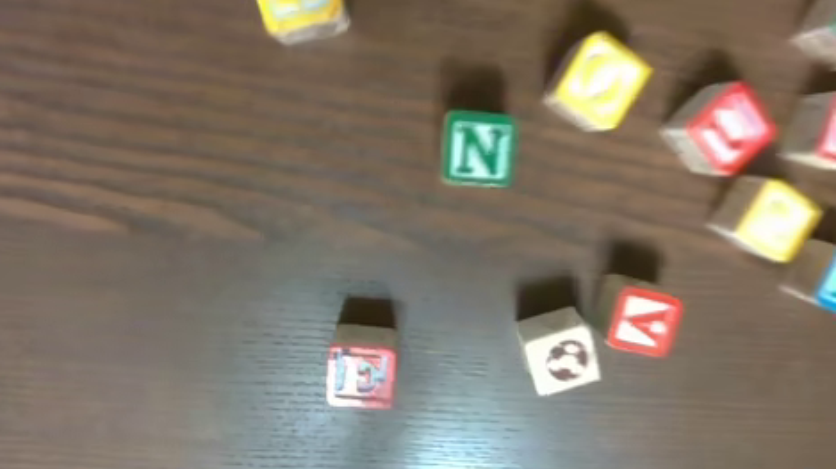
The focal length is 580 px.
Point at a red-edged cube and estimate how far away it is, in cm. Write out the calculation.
Pixel: (717, 132)
Endpoints: (692, 98), (748, 160)
Size in the image = √((748 − 692)² + (160 − 98)²) = 84 px
True size ≈ 3.8 cm
Distance = focal length × true size ÷ size in the image = 580 × 3.8 ÷ 84 = 26.2 cm
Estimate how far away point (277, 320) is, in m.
0.28
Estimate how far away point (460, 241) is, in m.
0.28
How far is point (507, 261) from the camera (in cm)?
29.1
